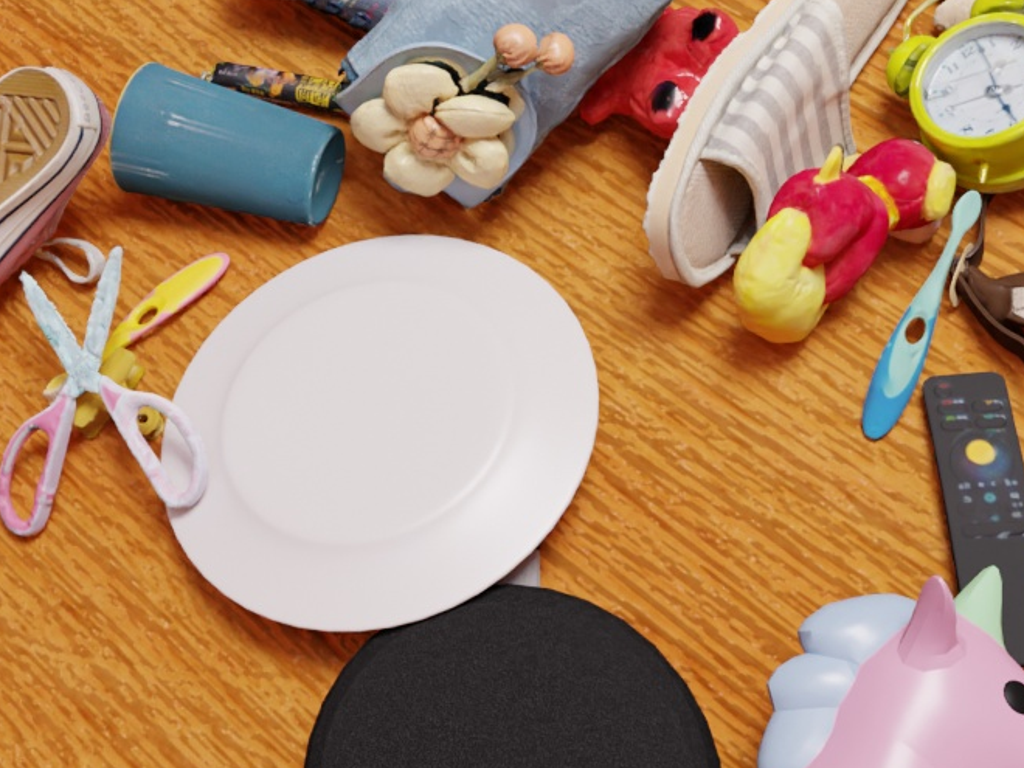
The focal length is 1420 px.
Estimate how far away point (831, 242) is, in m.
0.692
